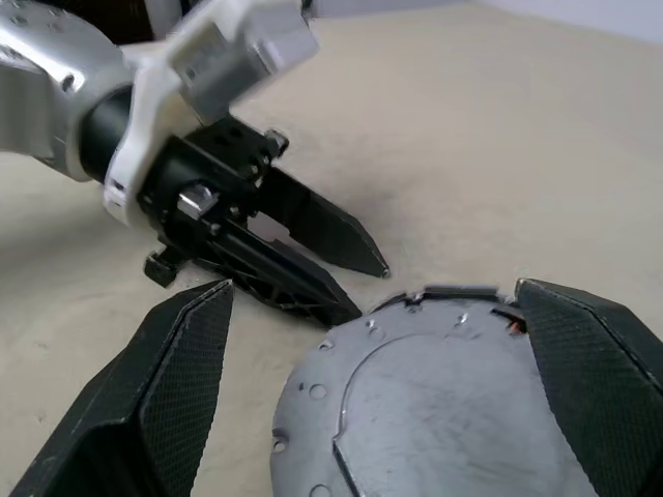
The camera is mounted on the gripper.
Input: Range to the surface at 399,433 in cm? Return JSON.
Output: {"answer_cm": 11.3}
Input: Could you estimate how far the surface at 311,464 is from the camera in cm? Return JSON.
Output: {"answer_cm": 11.2}
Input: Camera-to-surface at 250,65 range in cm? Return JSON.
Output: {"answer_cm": 13.3}
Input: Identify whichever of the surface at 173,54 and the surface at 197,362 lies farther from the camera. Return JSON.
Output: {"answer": "surface at 173,54"}
